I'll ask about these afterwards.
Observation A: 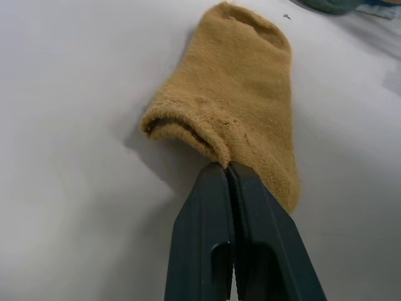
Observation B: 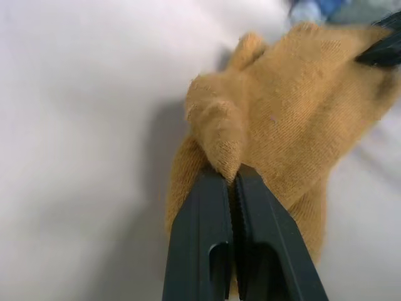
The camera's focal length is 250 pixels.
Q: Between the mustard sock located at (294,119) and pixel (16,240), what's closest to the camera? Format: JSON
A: {"value": "pixel (16,240)"}
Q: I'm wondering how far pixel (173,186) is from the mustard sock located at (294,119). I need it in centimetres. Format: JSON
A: {"value_cm": 6.5}
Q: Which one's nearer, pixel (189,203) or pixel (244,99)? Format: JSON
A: {"value": "pixel (189,203)"}
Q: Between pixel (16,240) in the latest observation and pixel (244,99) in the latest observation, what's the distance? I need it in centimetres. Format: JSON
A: {"value_cm": 10.6}
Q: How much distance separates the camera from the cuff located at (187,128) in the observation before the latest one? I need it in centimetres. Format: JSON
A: {"value_cm": 10.5}
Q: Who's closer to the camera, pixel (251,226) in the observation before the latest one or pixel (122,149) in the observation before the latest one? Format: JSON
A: {"value": "pixel (251,226) in the observation before the latest one"}
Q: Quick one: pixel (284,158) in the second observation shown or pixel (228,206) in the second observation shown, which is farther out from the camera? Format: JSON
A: {"value": "pixel (284,158) in the second observation shown"}
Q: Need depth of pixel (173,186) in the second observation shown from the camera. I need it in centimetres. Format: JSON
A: {"value_cm": 9.8}
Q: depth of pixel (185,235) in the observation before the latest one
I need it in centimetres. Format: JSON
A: {"value_cm": 6.1}
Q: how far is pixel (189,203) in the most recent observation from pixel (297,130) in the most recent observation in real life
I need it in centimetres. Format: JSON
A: {"value_cm": 7.3}
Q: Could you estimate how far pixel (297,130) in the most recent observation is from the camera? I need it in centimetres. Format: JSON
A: {"value_cm": 11.6}
